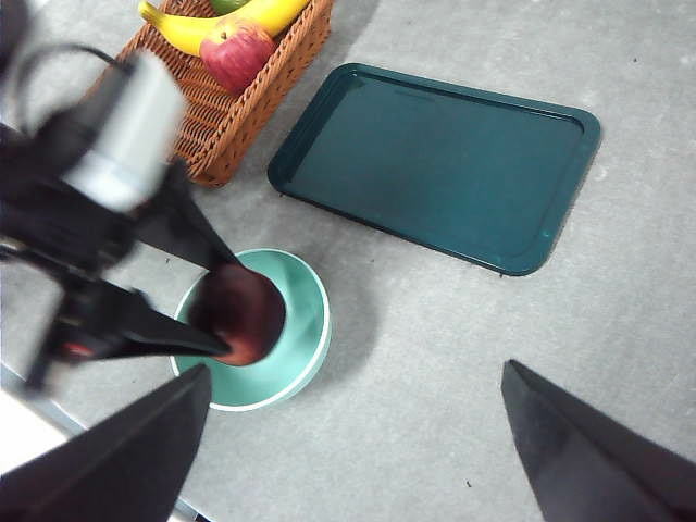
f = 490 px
If you stretched a string from the plum @ (240, 312) straight to the bowl @ (305, 326), how long would it be?
A: 3cm B: 6cm C: 9cm D: 4cm
C
Say which is more distant from the camera: the plum @ (240, 312) or the dark teal tray @ (435, 162).
A: the dark teal tray B: the plum
A
For the surface at (378, 19) and the surface at (636, 404), how much farther from the camera is the first?
A: 23cm B: 32cm
A
Does the surface at (412, 127) appear deeper in the image than the bowl @ (305, 326)?
A: No B: Yes
B
Tell me the distance from the camera to the surface at (365, 308).
A: 39cm B: 60cm
A
